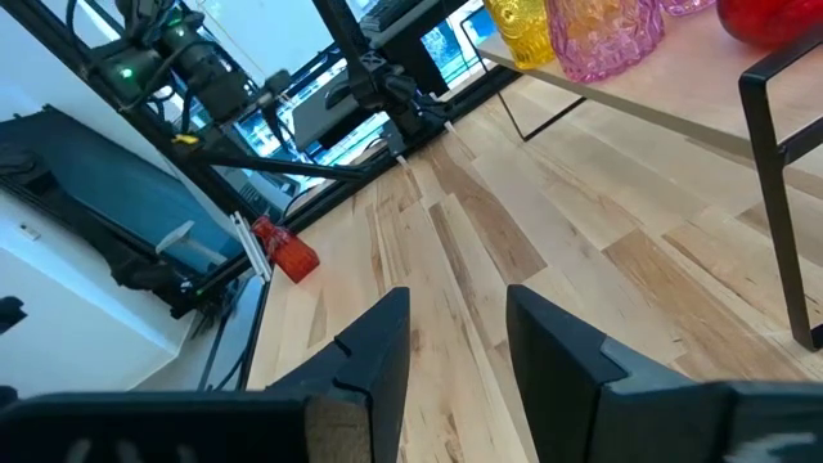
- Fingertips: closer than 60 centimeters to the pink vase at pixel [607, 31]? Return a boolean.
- true
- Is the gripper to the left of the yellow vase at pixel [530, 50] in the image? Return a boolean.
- true
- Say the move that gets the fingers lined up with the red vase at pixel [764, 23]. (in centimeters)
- right 15 centimeters / up 8 centimeters
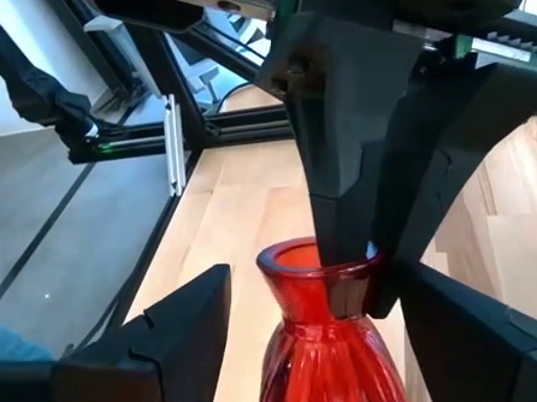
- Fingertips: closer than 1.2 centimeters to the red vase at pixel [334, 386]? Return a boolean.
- false
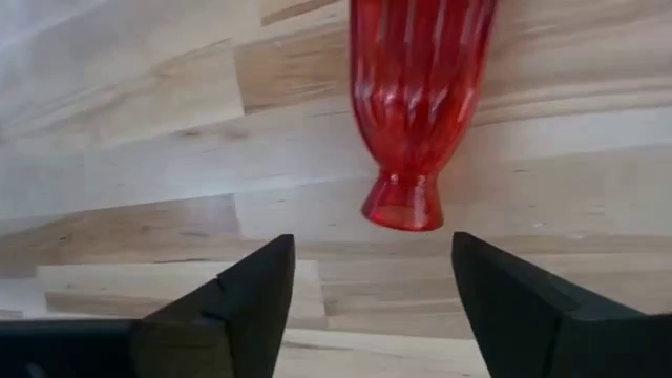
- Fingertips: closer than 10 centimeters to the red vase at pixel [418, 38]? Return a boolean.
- true
